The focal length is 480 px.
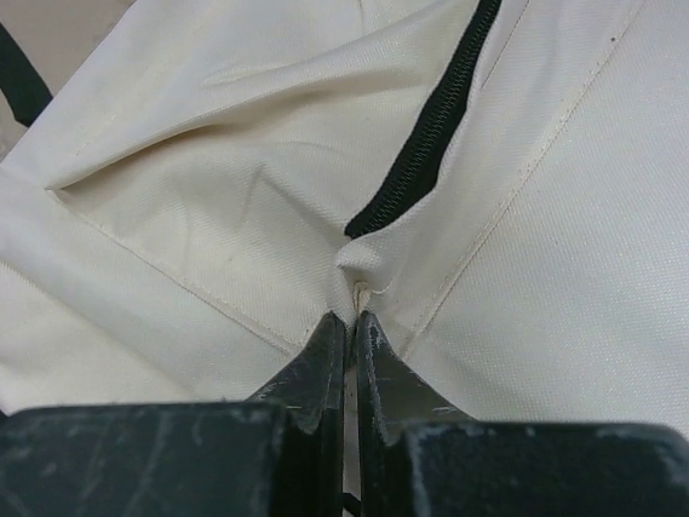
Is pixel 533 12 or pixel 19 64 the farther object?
pixel 19 64

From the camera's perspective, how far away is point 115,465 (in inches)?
1.24

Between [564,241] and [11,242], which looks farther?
[11,242]

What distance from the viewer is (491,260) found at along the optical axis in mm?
172

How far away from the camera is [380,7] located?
0.207m

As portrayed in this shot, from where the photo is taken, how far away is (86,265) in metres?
0.203

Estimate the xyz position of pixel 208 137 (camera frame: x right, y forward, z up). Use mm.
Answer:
(-58, 206, 52)

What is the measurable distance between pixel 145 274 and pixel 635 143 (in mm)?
199

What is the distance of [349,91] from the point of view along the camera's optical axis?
0.646 feet

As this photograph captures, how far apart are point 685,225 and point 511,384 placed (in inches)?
3.24

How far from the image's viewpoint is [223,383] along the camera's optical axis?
0.600 feet

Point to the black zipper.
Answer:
(434, 121)

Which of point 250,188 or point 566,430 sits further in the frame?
point 250,188

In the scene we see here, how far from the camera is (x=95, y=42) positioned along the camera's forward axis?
31.5cm

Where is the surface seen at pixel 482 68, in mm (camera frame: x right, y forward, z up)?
(52, 179, 72)

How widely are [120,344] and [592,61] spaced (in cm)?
22.1

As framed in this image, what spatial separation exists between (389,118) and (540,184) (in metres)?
0.064

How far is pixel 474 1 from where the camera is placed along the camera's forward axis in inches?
7.55
